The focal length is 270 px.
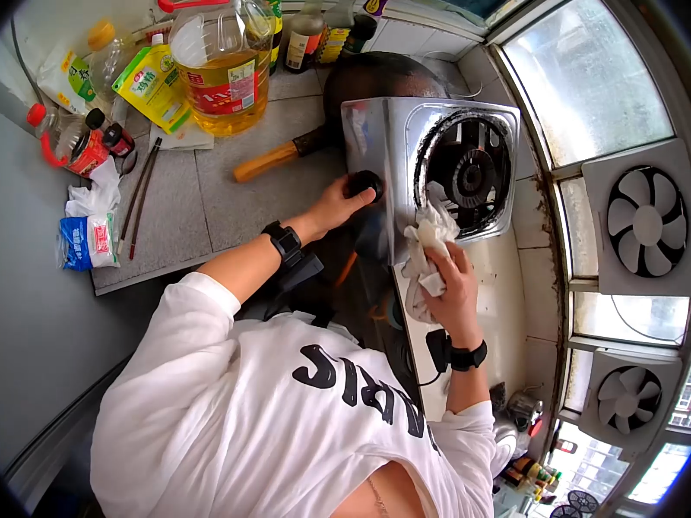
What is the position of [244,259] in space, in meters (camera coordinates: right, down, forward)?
(-0.137, 0.002, 0.340)

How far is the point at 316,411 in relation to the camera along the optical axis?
189 millimetres

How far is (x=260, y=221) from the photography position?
47.1 cm

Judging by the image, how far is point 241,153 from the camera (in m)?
0.46

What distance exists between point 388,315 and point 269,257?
417 mm

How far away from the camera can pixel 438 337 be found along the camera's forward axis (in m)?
0.38

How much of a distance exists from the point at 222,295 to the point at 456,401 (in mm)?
360

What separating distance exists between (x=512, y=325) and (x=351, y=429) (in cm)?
83.8

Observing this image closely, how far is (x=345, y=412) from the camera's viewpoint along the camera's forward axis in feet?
0.67

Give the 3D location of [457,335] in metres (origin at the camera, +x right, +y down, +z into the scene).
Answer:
(0.159, 0.108, 0.341)

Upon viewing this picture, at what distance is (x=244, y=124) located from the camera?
0.46m

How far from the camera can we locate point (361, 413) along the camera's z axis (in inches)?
8.37

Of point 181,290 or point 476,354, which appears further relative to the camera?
point 476,354

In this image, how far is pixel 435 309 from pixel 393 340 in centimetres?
40.9

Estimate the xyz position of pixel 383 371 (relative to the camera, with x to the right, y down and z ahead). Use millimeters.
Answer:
(50, 148, 323)

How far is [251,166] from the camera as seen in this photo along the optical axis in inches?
17.00

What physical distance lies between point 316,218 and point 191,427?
31.0 cm

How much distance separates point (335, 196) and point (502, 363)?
0.94 metres

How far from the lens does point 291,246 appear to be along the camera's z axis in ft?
1.18
